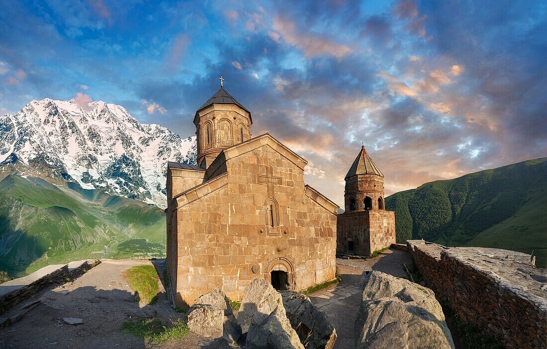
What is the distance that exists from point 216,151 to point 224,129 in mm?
1660

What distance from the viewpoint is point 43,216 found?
35.7 metres

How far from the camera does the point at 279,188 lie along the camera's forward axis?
10.5 metres

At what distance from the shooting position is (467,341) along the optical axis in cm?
526

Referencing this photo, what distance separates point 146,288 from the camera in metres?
10.5

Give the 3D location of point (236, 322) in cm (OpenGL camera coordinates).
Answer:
(-95, -381, -636)

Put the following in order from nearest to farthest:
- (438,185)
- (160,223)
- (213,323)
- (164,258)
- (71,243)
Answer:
1. (213,323)
2. (164,258)
3. (71,243)
4. (160,223)
5. (438,185)

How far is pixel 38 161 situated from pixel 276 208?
4022 inches

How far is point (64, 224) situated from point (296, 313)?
4485cm

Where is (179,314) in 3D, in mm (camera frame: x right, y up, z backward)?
(-3019, -4501, -7914)

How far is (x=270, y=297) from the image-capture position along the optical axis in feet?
21.4

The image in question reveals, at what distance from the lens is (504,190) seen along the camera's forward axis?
64625 millimetres

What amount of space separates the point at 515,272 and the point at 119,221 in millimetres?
65468

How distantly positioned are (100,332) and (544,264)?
36617mm

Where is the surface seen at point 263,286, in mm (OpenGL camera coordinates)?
(-265, -3047, -6742)

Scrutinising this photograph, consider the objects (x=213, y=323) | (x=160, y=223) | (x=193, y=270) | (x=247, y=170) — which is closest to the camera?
(x=213, y=323)

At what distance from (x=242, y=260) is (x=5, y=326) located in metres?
6.07

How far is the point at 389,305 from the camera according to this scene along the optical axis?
394cm

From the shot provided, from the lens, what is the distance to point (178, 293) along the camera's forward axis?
27.0ft

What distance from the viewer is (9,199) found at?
119 ft

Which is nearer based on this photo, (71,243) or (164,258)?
(164,258)

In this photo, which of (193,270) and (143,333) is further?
(193,270)

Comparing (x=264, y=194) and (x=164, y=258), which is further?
(x=164, y=258)
